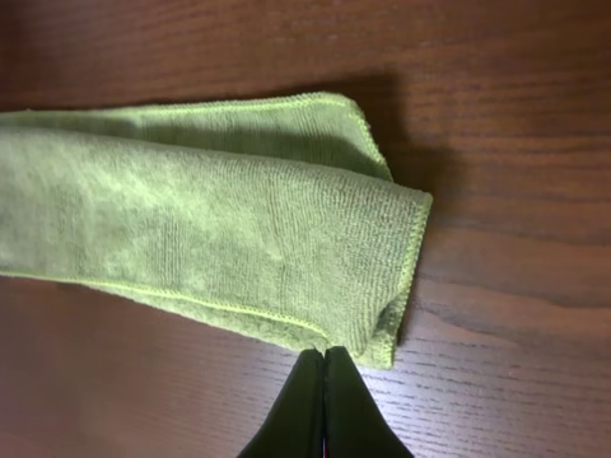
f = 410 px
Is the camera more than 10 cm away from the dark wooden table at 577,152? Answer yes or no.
yes
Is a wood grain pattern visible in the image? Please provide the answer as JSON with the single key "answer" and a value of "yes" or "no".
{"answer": "yes"}
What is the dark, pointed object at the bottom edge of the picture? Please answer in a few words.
The tip of a gripper
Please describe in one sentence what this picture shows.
A folded light green cloth lies on a dark brown wooden surface, with the dark tip of a gripper visible at the bottom edge.
